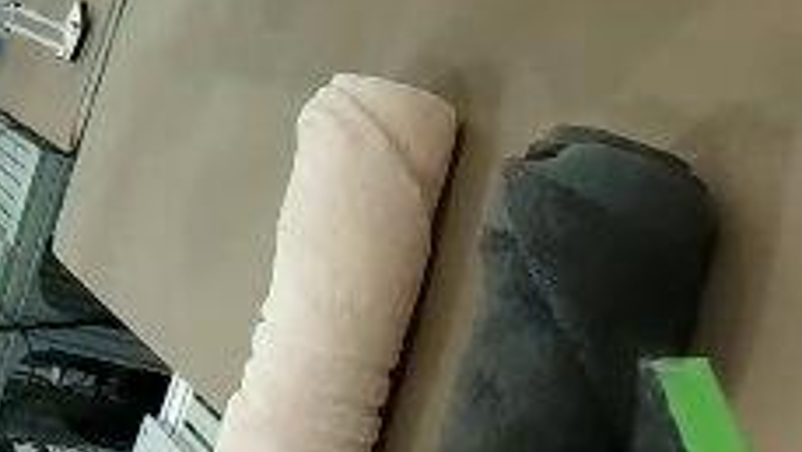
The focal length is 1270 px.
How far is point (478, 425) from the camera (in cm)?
43.2
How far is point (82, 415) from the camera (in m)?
2.537
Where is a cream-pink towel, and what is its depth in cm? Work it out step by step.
Location: (341, 289)
Edges: (271, 279), (414, 315)
Apparent size = sqrt((414 - 271)^2 + (315 - 279)^2) = 147 px
Physical size ≈ 7.1 cm
Distance from the camera = focal length * physical size / apparent size = 1270 * 7.1 / 147 = 61.3 cm
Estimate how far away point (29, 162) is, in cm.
229.1
